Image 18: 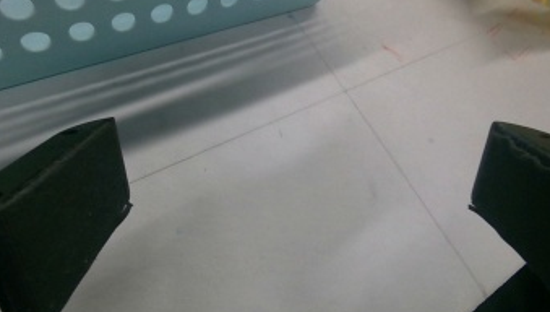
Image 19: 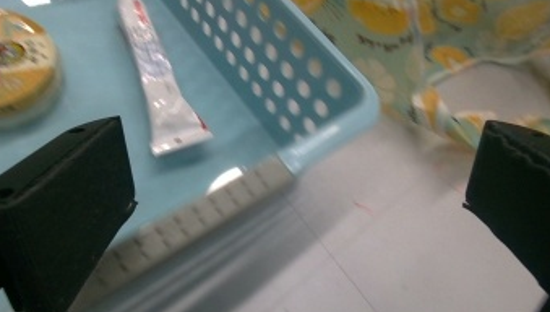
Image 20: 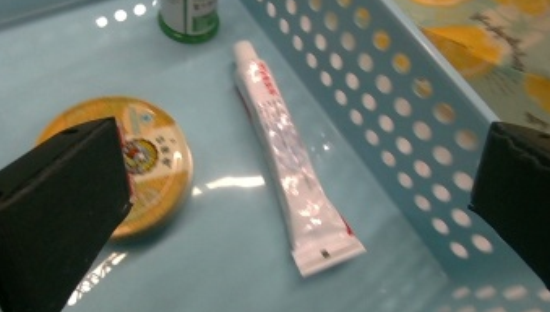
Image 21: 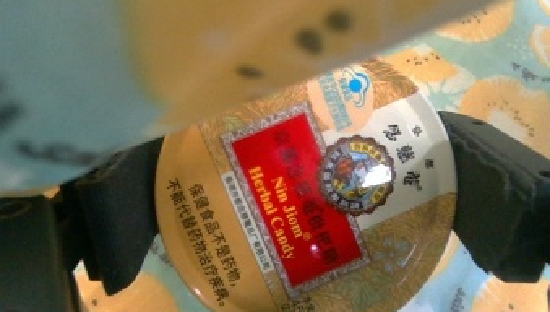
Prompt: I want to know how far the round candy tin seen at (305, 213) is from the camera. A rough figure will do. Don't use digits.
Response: three inches

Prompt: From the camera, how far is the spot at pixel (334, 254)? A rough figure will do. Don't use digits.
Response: three inches

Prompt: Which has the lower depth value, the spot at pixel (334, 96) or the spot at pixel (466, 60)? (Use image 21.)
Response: the spot at pixel (334, 96)

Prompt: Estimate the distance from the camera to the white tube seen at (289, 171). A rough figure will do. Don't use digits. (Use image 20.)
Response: seven inches

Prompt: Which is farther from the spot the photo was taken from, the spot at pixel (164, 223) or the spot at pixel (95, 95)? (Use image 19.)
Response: the spot at pixel (95, 95)

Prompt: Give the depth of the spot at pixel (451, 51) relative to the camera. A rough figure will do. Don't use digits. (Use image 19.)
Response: fourteen inches

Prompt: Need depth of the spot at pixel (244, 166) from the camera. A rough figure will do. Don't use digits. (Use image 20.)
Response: eight inches

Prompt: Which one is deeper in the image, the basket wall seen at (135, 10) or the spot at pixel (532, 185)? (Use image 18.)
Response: the basket wall seen at (135, 10)

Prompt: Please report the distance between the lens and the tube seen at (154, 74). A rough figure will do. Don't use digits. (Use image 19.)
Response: eight inches

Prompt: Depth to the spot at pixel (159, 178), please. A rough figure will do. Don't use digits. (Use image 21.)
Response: three inches

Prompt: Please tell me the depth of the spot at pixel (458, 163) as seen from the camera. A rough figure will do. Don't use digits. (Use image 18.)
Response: seven inches

